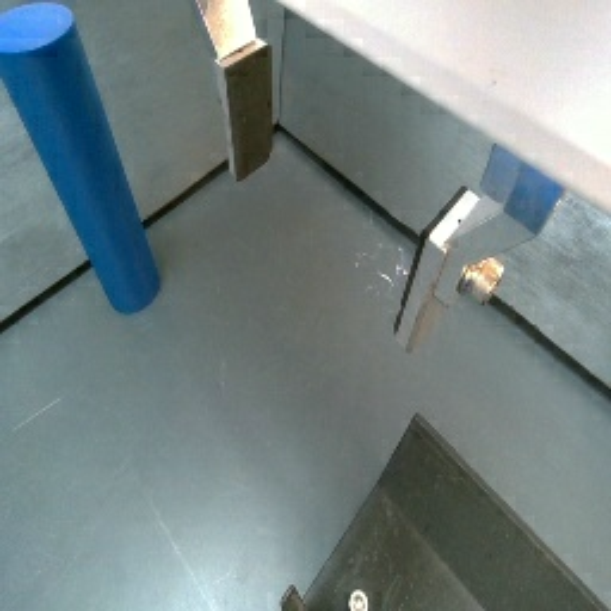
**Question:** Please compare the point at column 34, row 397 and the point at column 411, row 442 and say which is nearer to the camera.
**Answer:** The point at column 411, row 442 is nearer.

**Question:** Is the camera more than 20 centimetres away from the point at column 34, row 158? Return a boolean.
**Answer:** true

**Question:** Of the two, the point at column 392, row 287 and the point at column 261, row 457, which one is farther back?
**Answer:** the point at column 392, row 287

